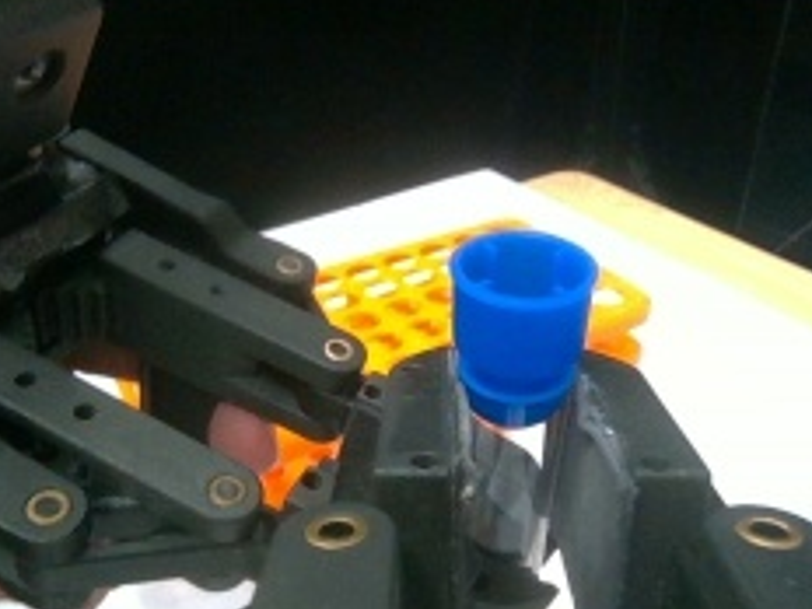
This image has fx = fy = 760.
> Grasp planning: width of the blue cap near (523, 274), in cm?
I'd say 1.3 cm.
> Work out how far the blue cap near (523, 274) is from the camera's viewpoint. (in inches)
It's 3.1 in away.
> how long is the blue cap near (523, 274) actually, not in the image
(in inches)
About 0.8 in.
